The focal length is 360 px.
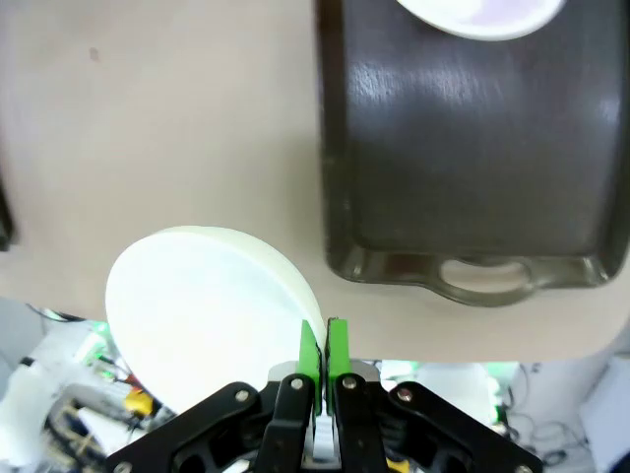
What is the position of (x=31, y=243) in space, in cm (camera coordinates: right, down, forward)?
(-44.2, -0.1, 42.4)

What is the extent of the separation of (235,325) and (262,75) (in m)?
0.20

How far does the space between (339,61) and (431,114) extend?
81mm

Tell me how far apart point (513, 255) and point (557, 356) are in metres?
0.17

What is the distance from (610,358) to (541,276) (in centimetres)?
188.6

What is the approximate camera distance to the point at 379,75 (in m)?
0.25

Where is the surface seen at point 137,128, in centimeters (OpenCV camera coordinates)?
(-17.9, -11.3, 30.7)

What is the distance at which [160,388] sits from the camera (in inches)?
6.49

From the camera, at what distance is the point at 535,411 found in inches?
66.43

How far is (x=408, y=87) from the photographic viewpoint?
0.814 feet

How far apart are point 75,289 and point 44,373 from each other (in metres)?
0.33

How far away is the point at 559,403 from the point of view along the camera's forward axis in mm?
1633

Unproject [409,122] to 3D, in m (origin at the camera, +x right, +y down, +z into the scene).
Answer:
(0.069, -0.095, 0.261)

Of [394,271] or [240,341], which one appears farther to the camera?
[394,271]

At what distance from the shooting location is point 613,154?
0.757 ft

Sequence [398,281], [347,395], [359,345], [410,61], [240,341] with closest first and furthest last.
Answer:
[347,395]
[240,341]
[410,61]
[398,281]
[359,345]

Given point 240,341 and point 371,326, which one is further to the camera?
point 371,326

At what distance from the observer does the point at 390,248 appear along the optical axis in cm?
31.8

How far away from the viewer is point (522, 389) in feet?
5.30

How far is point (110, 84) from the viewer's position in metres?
0.29

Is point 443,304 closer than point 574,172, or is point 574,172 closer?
point 574,172

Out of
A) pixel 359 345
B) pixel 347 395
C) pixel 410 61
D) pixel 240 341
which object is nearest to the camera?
pixel 347 395

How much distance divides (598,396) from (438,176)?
2.19m
